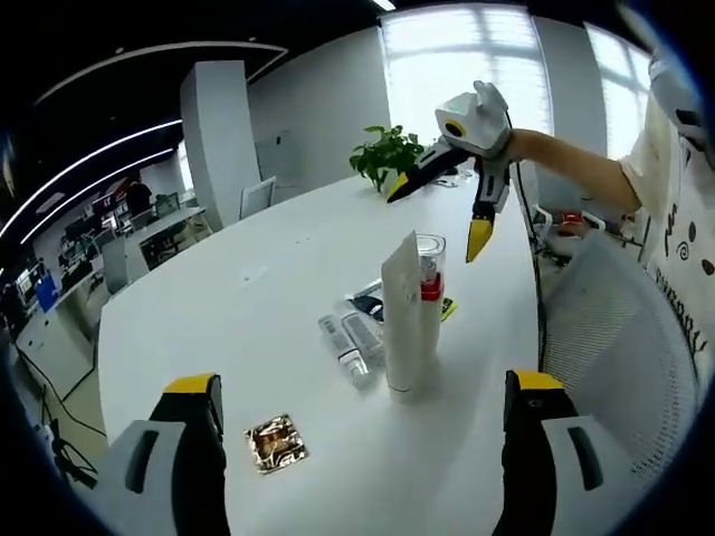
### Let me know whether the spot at pixel x=517, y=101 is farther from the camera than 0.9 meters. Write 1 for yes and 0 for no.
1

### Let me know whether the spot at pixel x=272, y=331 is farther from the camera than 0.3 meters. Write 1 for yes and 0 for no.
1

### Let me know whether the spot at pixel x=307, y=220 is farther from the camera than 0.46 meters. Write 1 for yes and 0 for no.
1

### Let me know whether the spot at pixel x=269, y=331 is farther from the camera than 0.17 meters. Write 1 for yes and 0 for no.
1

### Let me know whether the spot at pixel x=188, y=146 is farther from the camera than 3.8 meters. Write 1 for yes and 0 for no.
0

